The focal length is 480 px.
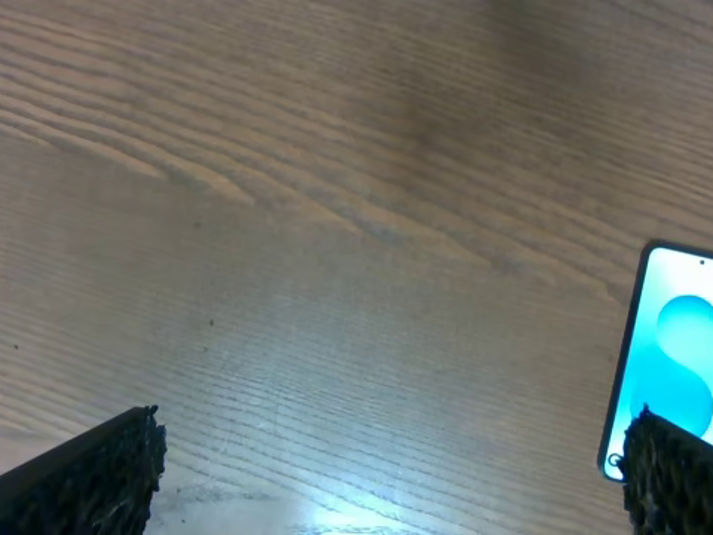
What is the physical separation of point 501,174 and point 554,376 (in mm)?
139

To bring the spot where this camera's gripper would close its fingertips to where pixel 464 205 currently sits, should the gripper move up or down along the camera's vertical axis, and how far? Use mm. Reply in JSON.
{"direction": "up", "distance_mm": 75}

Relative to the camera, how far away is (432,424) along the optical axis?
12.32 inches

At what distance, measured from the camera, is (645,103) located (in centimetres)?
31.0

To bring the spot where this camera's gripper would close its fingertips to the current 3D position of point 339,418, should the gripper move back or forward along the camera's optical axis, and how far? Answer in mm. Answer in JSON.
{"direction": "forward", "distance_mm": 221}

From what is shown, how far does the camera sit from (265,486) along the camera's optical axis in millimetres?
318

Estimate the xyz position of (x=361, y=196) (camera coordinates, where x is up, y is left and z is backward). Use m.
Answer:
(0.046, -0.004, -0.319)

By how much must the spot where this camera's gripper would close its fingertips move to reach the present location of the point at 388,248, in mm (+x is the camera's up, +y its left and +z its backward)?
(46, -14, -222)

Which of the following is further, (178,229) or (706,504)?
(178,229)

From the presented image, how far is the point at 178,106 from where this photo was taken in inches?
12.83

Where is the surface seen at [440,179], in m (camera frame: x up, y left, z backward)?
(0.058, -0.056, -0.316)

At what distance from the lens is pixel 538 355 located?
0.310m

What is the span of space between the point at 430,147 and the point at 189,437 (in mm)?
246

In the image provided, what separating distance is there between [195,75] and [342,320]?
0.616 feet

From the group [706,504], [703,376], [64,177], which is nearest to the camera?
[706,504]

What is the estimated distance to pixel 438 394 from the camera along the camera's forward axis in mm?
313

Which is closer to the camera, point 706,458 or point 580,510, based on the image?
point 706,458

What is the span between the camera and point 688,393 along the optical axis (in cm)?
29.6

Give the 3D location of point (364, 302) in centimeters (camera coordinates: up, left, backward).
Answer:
(-2.3, -0.6, -31.7)

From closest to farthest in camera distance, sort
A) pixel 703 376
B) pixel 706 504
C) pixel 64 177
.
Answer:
pixel 706 504
pixel 703 376
pixel 64 177

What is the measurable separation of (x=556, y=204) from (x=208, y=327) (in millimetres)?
243

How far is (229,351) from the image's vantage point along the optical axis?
32.1 cm

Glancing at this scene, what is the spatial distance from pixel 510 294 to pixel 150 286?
9.25 inches

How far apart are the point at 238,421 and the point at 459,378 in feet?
0.481

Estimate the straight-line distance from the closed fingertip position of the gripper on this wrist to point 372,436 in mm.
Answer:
233

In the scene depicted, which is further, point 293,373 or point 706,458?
point 293,373

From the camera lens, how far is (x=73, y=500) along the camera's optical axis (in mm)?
74
